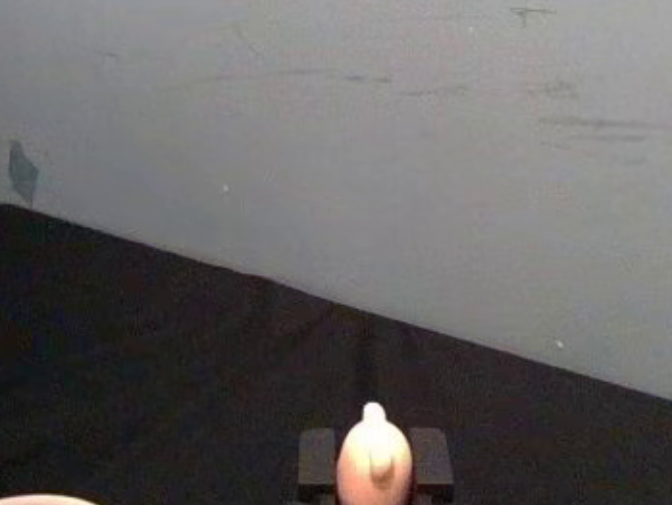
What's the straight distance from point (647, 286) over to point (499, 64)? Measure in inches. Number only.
5.9

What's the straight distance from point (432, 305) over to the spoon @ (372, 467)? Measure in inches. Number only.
15.4

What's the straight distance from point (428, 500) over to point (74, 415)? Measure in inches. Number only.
15.8

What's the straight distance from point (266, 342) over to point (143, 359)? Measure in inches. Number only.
3.5

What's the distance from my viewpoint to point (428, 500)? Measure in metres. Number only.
0.146

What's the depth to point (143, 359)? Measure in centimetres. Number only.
54.6

